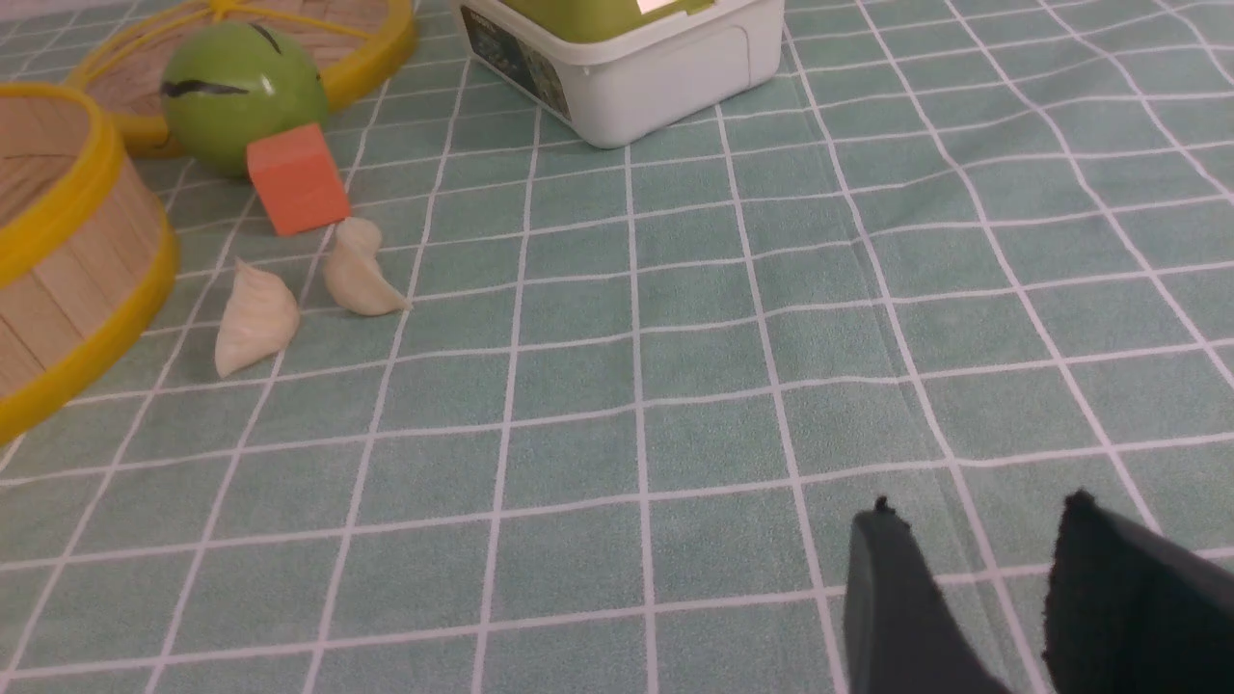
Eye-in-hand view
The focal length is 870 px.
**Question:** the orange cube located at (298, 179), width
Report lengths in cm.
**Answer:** Approximately 3.7 centimetres

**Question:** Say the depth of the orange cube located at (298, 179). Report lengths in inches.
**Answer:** Approximately 15.8 inches

